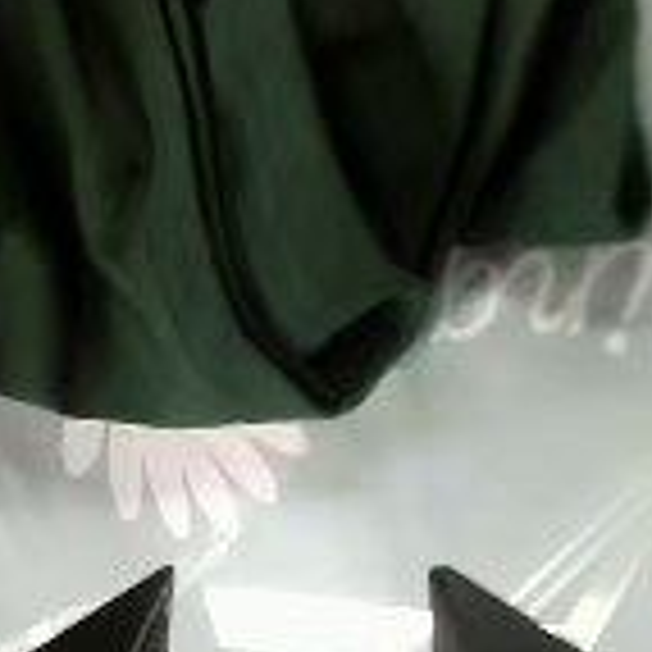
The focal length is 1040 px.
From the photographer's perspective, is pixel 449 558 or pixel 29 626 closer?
pixel 449 558

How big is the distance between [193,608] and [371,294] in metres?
0.138

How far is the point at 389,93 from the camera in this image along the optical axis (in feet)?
0.660

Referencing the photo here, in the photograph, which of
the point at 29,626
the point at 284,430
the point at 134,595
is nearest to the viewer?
the point at 134,595

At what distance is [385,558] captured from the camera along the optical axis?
25.0cm

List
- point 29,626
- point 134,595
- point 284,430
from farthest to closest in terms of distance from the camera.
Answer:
point 29,626 > point 284,430 > point 134,595

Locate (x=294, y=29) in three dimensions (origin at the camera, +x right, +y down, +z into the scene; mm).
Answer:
(-6, -57, 204)

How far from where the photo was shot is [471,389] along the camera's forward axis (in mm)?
219

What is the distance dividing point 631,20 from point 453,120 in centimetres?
3.5

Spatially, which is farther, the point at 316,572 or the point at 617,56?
the point at 316,572

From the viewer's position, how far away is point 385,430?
0.778 feet

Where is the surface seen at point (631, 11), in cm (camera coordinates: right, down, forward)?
(4.9, -5.0, 17.4)

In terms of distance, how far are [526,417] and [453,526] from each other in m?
0.036

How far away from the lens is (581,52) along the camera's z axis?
0.181 metres

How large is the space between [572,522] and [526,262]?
55 mm

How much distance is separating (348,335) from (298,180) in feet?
0.116

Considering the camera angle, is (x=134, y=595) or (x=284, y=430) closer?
(x=134, y=595)

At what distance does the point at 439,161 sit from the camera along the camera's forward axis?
0.198 m

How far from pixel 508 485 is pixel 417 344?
3.6 centimetres

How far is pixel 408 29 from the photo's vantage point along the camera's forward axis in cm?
19.6

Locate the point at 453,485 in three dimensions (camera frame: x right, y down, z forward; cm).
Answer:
(2.8, 3.5, 23.0)

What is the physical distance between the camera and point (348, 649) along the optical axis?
0.879ft

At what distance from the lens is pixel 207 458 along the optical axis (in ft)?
0.918
